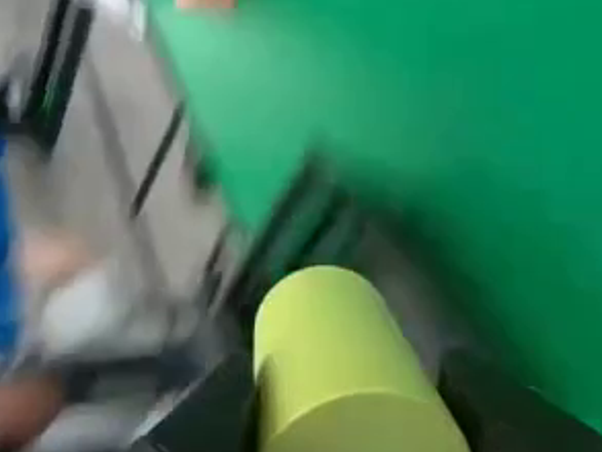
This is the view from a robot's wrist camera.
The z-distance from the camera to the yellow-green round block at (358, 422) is 0.079 meters.
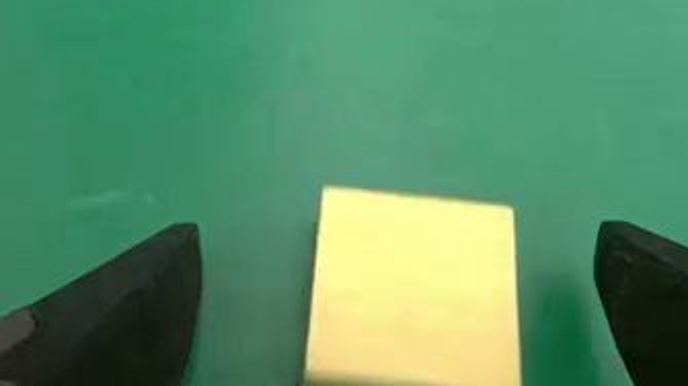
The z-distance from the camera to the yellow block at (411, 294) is 0.096 meters.
